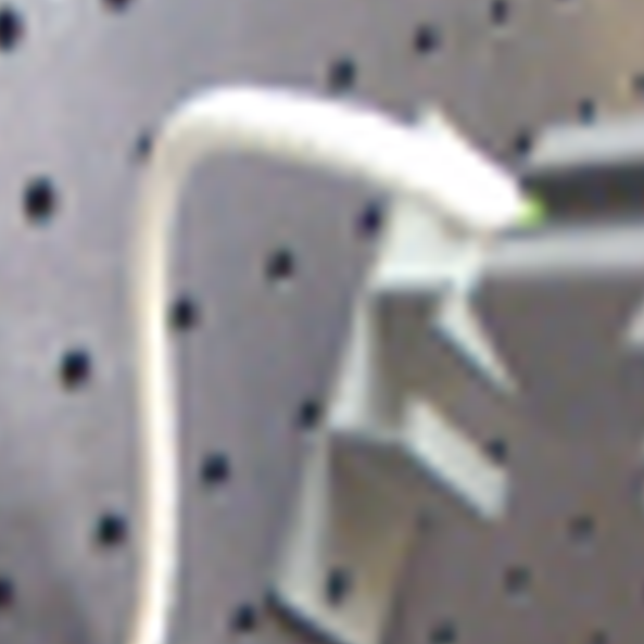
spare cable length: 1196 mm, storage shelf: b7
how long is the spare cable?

1196 mm

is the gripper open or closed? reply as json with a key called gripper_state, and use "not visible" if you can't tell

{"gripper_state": "not visible"}

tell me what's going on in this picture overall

it's a blurry close-up of a thick white cable or tube that comes up on the left, bends over and runs to the right, ending near a small green spot by a dark slot. next to it there's a pale grey structure with angled edges. behind it all is a greyish surface dotted with dark holes.

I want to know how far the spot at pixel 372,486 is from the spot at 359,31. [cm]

7

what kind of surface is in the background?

it's a grey surface with rows of small dark holes in it.

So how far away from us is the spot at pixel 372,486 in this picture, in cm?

29

